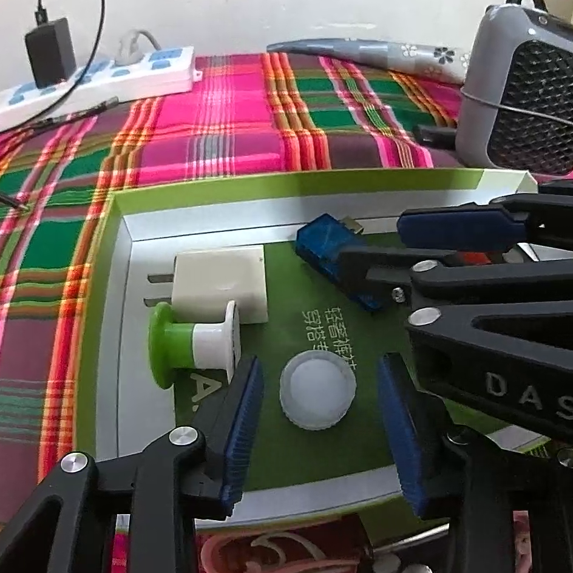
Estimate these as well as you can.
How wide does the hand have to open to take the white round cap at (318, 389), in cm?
2.8 centimeters.
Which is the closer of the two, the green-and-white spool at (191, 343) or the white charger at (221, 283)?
The green-and-white spool.
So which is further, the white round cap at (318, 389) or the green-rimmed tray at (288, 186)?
The green-rimmed tray.
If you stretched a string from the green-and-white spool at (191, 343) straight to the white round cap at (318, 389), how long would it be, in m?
0.047 meters.
